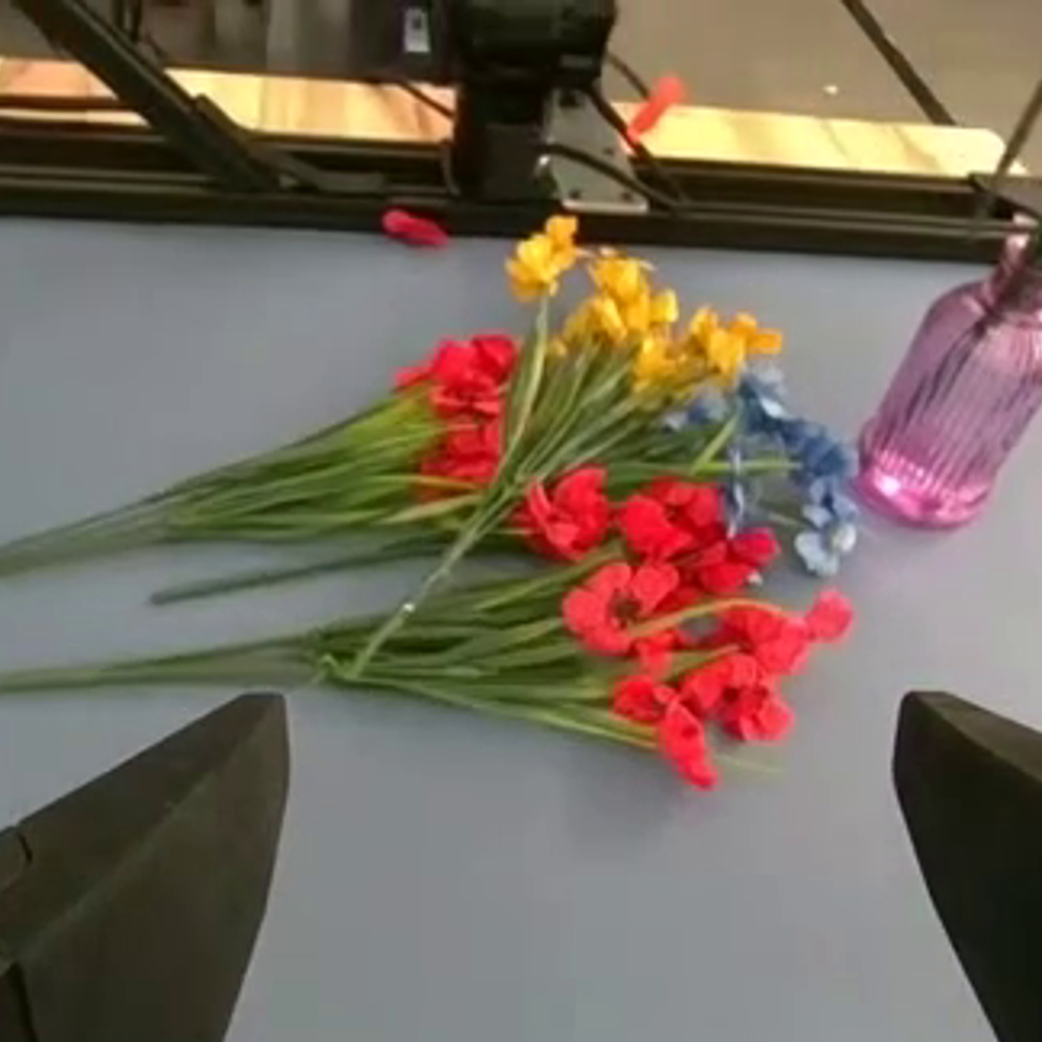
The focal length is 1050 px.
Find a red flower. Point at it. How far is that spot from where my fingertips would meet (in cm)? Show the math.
Where the fingertips would meet: pixel (627, 752), depth: about 10.9 cm
Red flower: pixel (564, 512), depth: about 41.4 cm
Forward = object depth - fingertip depth = 41.4 - 10.9 = 30.5 cm
Right of the fingertips: about 0.5 cm
Down from the fingertips: about -4.2 cm
Straight-line distance = sqrt(forward^2 + right^2 + down^2) = sqrt(30.5^2 + 0.5^2 + (-4.2)^2) = 30.8 cm
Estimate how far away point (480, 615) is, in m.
0.395
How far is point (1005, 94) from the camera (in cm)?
323.1
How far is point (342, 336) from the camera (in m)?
0.529
